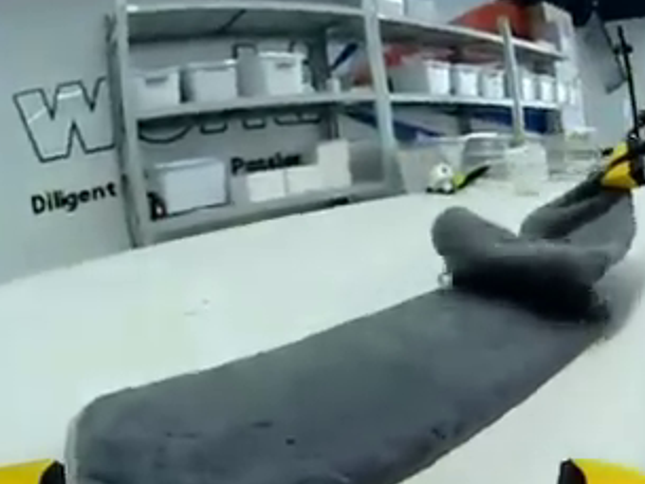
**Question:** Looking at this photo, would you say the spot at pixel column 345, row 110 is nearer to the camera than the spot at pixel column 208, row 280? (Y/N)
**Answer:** N

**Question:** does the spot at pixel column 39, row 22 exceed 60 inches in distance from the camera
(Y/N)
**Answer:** Y

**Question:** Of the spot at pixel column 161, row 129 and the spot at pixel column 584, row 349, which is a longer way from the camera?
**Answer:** the spot at pixel column 161, row 129

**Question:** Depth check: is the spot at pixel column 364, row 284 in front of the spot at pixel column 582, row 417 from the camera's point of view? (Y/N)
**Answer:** N

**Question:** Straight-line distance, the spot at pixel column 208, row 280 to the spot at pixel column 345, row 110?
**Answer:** 111.6 inches

